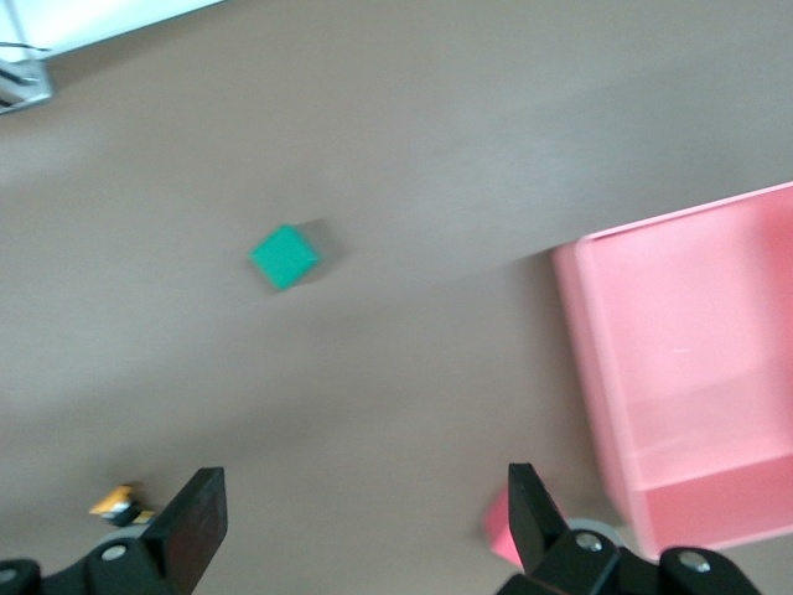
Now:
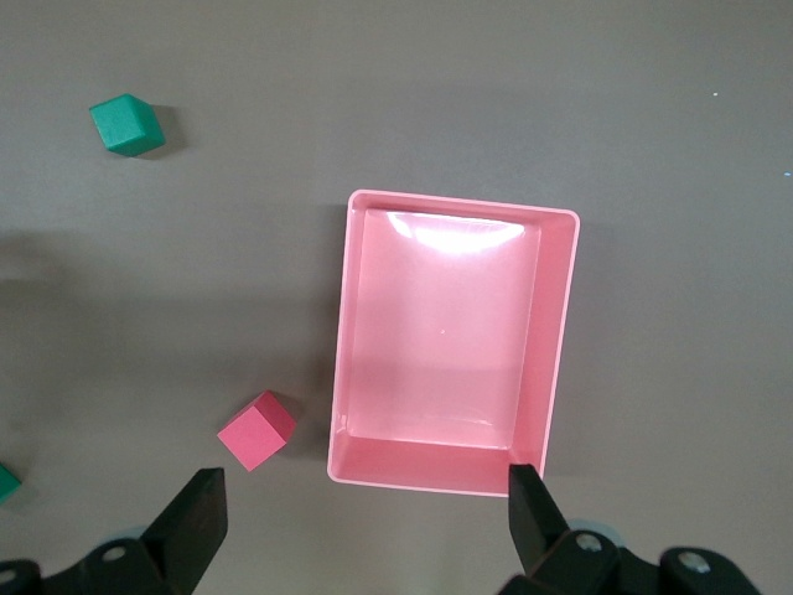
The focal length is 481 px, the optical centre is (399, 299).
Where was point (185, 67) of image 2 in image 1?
[319, 174]
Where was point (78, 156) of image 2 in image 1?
[239, 306]
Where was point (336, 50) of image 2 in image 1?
[471, 96]
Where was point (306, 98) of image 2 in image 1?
[456, 157]
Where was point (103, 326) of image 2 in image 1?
[320, 472]
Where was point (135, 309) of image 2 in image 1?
[348, 442]
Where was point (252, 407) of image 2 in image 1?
hidden
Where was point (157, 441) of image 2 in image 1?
[415, 572]
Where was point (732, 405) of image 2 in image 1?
out of view
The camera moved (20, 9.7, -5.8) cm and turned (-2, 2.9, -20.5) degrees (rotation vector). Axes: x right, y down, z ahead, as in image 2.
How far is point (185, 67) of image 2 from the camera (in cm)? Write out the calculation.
Match in image 1: (319, 174)
Lens distortion: small
With the camera's turn undone = (319, 174) rotated by (2, -2.9, 20.5) degrees = (346, 130)
Shift in x = 346 − 185 = 161 px
Pixels from centre = 346 − 399 = -53 px
Depth = (focal length × move right − pixels from centre × move ahead) / shift = (481 × 20 − (-53) × (-5.8)) / 161 = (9620 − 307.4) / 161 = 9312.6 / 161 = 57.8 cm
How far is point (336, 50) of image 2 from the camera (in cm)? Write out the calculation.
Match in image 1: (471, 96)
Lens distortion: small
With the camera's turn undone = (471, 96) rotated by (2, -2.9, 20.5) degrees = (517, 113)
Shift in x = 517 − 336 = 181 px
Pixels from centre = 517 − 399 = 118 px
Depth = (focal length × move right − pixels from centre × move ahead) / shift = (481 × 20 − 118 × (-5.8)) / 181 = (9620 − (-684.4)) / 181 = 10304.4 / 181 = 56.9 cm
